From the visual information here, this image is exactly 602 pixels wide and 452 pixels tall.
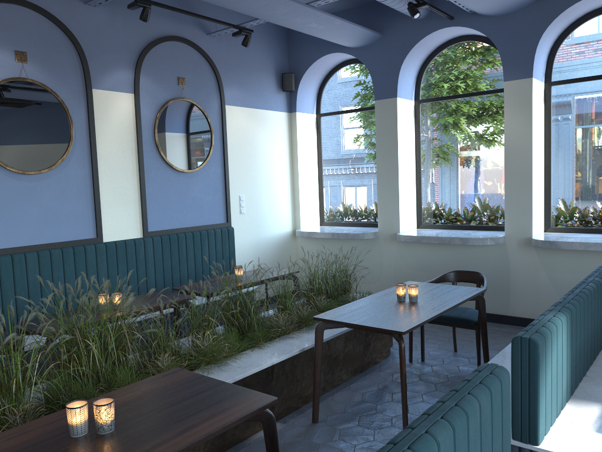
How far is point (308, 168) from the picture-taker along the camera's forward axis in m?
7.74

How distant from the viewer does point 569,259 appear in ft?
17.8

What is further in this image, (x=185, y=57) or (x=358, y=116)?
(x=358, y=116)

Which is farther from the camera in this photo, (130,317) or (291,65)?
(291,65)

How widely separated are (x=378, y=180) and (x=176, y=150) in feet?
8.41

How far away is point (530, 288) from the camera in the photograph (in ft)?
18.6

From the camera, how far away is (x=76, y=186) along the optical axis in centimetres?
506

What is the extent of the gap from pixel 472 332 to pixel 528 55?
2993 mm

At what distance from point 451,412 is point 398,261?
16.7 feet

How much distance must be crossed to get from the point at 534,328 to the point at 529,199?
11.5 feet

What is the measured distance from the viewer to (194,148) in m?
6.17

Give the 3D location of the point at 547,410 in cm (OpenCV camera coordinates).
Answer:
(115, 86, 244)

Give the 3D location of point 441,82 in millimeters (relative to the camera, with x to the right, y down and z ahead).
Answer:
(1785, -1815, 6609)

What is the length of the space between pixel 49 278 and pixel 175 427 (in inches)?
131

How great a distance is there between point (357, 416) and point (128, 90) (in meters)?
3.97

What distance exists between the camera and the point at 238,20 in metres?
6.69

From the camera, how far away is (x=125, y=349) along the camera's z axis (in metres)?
3.32

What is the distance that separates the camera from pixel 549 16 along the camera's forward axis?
5.32 meters

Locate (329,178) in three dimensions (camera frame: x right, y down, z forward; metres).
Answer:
(0.43, -0.72, 7.83)

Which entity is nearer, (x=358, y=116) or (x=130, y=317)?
(x=130, y=317)

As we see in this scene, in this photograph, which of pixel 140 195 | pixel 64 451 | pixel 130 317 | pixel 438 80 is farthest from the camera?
pixel 438 80

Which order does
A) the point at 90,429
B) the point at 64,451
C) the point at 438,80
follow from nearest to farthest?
the point at 64,451 < the point at 90,429 < the point at 438,80

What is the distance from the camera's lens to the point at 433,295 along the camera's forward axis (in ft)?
13.4
